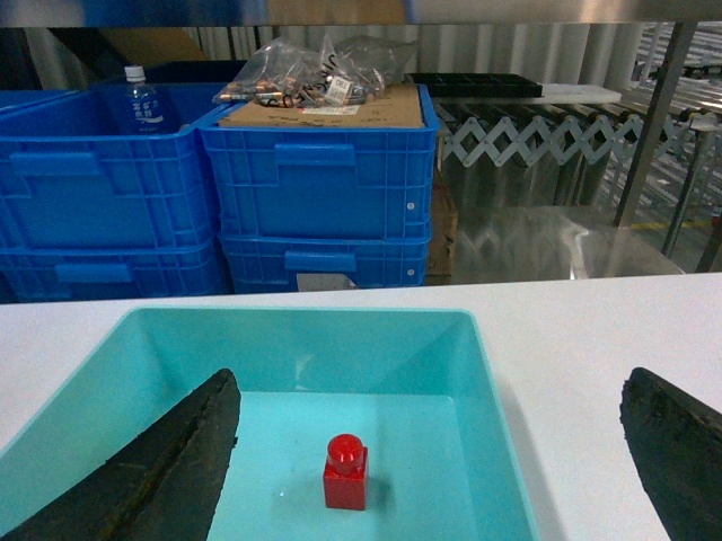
> the spot at x=322, y=362 or the spot at x=291, y=479 nearer to camera
The spot at x=291, y=479.
> Can you tell if the blue box at x=485, y=373 is more than 10 centimetres away from the camera?
Yes.
> How far from the camera would you say the spot at x=216, y=138 is?
58.9 centimetres.
> Less than 20 centimetres between the lens and the spot at x=554, y=378?
No.
> In terms of distance from the camera, does the spot at x=646, y=157 exceed the red block at x=346, y=471?
Yes.
> Does the spot at x=507, y=440 lie farther from the camera than the spot at x=229, y=379?
Yes.
> How far apart are the red block at x=346, y=471 and the blue box at x=485, y=373 in real space, point to point?
12.3 centimetres.
